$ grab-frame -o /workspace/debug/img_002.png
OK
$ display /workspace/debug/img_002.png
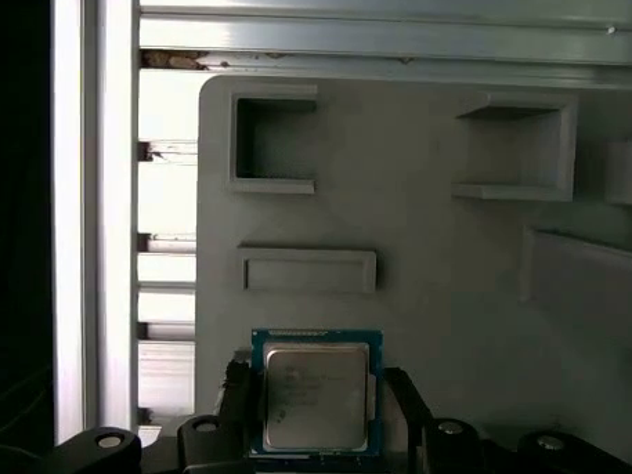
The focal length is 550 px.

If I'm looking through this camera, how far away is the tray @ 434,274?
That's 240mm.
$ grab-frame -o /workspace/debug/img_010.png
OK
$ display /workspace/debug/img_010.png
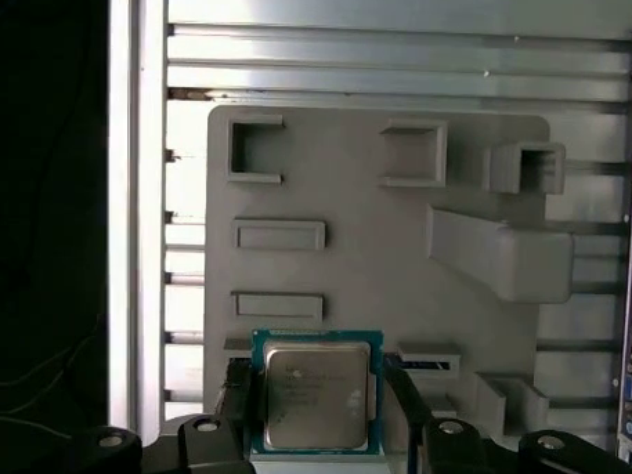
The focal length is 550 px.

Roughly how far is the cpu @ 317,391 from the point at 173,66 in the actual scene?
Straight line: 256mm.
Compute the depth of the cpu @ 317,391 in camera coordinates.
The cpu @ 317,391 sits about 156mm away.
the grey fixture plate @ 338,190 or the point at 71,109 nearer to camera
Going with the grey fixture plate @ 338,190.
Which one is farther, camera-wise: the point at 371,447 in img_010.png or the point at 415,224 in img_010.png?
The point at 415,224 in img_010.png is the farther one.
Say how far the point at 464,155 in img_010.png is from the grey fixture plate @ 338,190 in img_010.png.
It comes to 83mm.
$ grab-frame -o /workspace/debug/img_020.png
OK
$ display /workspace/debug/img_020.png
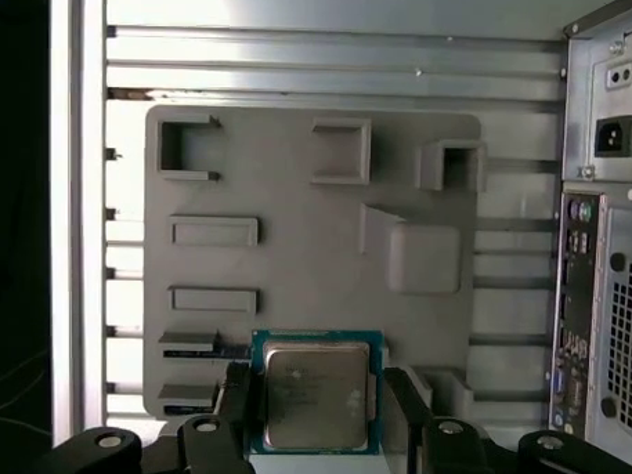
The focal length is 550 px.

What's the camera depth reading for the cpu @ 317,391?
Depth: 157mm.
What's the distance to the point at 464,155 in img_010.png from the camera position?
Close to 350mm.
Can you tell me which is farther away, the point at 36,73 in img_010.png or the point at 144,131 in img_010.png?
The point at 36,73 in img_010.png is the more distant one.
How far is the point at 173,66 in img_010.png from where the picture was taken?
Its depth is about 341mm.
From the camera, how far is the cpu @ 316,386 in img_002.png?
Its depth is about 160mm.
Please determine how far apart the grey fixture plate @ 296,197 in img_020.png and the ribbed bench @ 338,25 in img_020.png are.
approx 115mm
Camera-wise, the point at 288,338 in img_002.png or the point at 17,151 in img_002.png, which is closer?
the point at 288,338 in img_002.png
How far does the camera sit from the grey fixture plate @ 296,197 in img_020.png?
Depth: 355mm.
